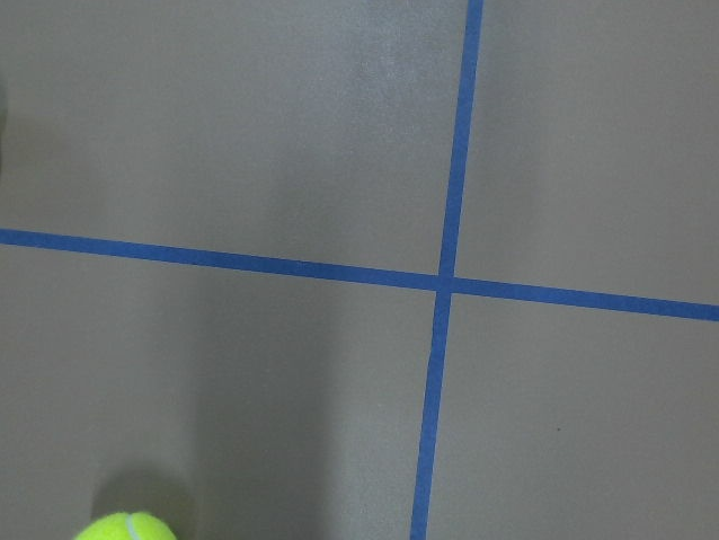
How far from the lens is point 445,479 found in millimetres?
334

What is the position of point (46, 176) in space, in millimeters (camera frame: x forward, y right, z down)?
(345, -208, -62)

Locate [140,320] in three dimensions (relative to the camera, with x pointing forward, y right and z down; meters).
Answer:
(0.342, -0.144, 0.033)

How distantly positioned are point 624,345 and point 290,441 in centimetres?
22.3

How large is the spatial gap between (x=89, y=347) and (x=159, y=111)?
0.163 m

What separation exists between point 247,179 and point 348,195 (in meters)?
0.068

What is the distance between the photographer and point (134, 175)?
0.344 metres

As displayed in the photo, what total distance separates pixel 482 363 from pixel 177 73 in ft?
0.908

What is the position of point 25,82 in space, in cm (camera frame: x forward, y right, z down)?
(34.7, -22.4, -12.6)

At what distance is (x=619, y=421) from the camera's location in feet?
1.087

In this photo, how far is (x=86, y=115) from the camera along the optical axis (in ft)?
1.134

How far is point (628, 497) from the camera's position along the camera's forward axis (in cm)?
33.0

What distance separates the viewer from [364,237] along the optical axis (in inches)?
13.34

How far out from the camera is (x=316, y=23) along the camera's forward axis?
34.3 centimetres

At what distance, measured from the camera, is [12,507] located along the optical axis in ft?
1.116

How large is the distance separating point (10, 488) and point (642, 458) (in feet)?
1.347

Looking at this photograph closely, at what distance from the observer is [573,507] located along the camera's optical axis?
0.331 metres

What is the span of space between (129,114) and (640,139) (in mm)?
336
